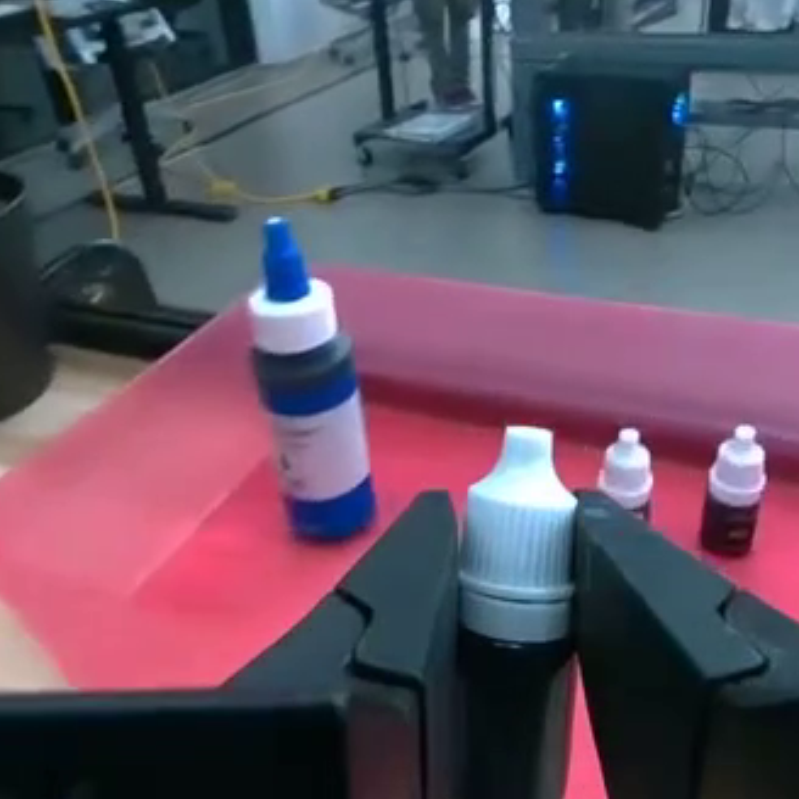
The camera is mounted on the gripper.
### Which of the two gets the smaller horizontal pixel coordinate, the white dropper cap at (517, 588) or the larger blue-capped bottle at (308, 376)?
the larger blue-capped bottle

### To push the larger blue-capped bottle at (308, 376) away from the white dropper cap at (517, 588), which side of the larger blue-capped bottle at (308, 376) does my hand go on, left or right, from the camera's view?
right

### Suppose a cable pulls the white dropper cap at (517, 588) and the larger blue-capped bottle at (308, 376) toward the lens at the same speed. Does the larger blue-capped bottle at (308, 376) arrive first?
no

